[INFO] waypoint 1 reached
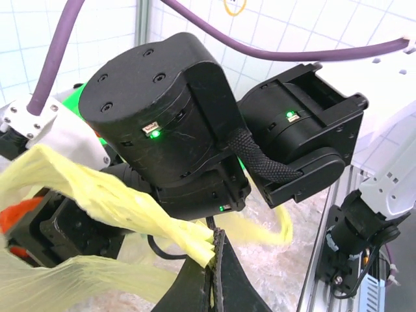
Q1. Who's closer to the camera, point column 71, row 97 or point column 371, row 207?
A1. point column 371, row 207

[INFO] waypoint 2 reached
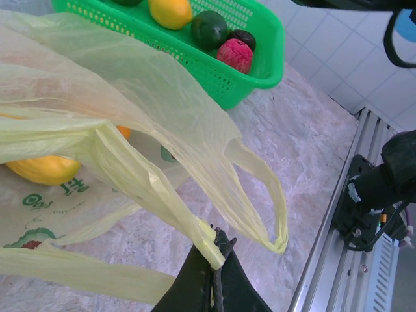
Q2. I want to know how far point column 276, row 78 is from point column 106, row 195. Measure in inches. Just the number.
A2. 10.7

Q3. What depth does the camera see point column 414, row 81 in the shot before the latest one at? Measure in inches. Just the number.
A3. 6.5

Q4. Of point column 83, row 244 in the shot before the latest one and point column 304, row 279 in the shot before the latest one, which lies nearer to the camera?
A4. point column 83, row 244 in the shot before the latest one

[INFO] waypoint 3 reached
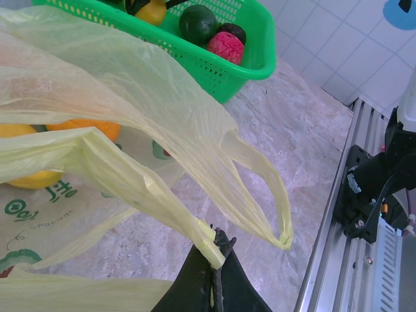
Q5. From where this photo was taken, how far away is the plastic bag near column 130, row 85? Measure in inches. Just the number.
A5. 10.6

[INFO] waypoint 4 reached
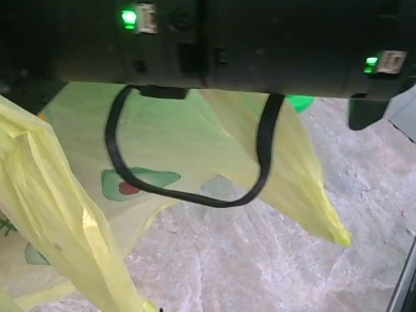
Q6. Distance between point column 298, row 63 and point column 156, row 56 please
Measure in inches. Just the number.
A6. 1.4

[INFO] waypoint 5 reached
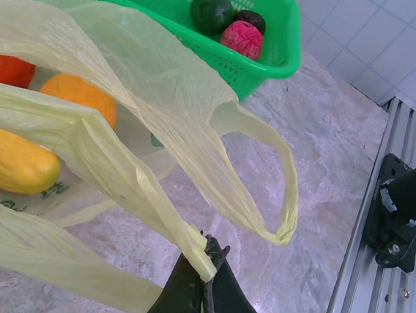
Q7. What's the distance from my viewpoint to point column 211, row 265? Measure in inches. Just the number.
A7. 2.9

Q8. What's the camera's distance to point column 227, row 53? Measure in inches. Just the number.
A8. 12.3

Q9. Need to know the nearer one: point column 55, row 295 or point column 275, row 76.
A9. point column 55, row 295

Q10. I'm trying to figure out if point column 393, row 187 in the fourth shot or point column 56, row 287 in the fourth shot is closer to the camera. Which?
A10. point column 56, row 287 in the fourth shot

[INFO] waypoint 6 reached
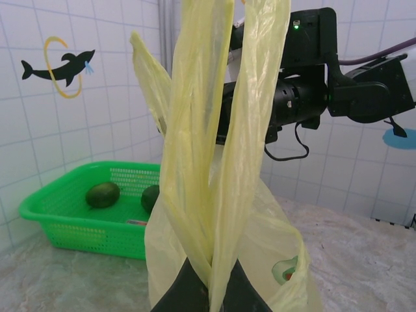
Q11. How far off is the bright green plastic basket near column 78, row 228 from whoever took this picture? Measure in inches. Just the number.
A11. 17.3

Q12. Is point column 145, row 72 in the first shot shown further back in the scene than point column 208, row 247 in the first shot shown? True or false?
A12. True

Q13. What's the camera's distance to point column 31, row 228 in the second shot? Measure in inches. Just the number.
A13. 9.1

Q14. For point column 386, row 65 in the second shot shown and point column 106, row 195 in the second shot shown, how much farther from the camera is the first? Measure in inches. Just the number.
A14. 12.1

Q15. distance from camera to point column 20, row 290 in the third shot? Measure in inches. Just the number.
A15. 7.7

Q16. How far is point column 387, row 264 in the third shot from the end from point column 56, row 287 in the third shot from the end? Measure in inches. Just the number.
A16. 13.3

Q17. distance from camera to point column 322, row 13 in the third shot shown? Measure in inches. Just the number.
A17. 22.9

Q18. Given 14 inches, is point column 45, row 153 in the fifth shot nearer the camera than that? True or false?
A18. True

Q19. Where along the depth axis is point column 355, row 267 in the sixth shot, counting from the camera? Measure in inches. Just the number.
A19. 18.0

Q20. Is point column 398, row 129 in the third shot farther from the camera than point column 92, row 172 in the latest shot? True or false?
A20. False

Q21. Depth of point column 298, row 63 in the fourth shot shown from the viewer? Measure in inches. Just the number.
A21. 4.1

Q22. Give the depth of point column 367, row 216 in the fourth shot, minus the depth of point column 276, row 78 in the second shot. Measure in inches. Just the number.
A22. 4.7

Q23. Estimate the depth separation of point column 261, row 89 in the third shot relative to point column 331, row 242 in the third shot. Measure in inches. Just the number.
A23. 6.0

